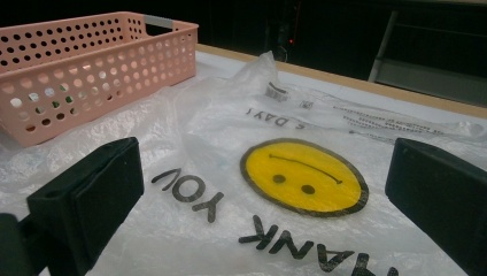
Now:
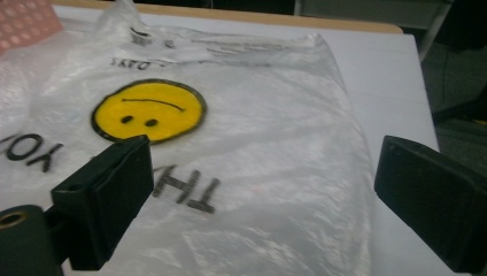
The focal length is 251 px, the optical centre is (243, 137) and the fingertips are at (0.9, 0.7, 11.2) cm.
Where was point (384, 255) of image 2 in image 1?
out of view
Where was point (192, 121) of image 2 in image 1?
[354, 197]
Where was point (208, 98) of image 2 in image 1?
[364, 173]
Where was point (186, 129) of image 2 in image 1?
[350, 206]
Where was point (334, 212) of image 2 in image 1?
out of view
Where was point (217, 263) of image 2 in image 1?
out of view
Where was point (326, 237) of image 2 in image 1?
out of view
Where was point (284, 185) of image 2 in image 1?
out of view
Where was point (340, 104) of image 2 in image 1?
out of view
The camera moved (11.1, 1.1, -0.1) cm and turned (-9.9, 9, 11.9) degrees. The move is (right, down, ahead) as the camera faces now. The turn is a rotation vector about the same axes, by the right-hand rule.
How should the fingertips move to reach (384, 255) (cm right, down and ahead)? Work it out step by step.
Same point in image 1: out of view, so can't triangulate
Depth ≈ 14.0 cm
Right of the camera ≈ 8.0 cm
Down from the camera ≈ 6.7 cm
Offset = (right, down, depth) − fingertips = (8.0, 6.7, 14.0) − (0.9, 0.7, 11.2) = (7.1, 6.0, 2.8) cm
Would closing now pinch that exact spot? no
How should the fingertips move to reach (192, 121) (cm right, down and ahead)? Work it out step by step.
Same point in image 1: (354, 197)
Lens distortion: small
Without the rotation = (354, 197) rotated by (9.9, -9, -11.9) degrees = (313, 132)
Shift in x = 313 − 192 = 121 px
Pixels from centre = 313 − 243 = 70 px
Depth = (focal length × move right − pixels from centre × move ahead) ÷ shift = (251 × 11.1 − 70 × (-0.1)) ÷ 121 = (2786.1 − (-7)) ÷ 121 = 2793.1 ÷ 121 = 23.1 cm
Right of the camera = (x − centre x) × depth ÷ focal length = (192 − 243) × 23.1 ÷ 251 = -4.7 cm
Down from the camera = (y − centre y) × depth ÷ focal length = (121 − 137) × 23.1 ÷ 251 = -1.5 cm
Offset = (right, down, depth) − fingertips = (-4.7, -1.5, 23.1) − (0.9, 0.7, 11.2) = (-5.6, -2.2, 11.9) cm
Would closing now pinch that exact spot? no
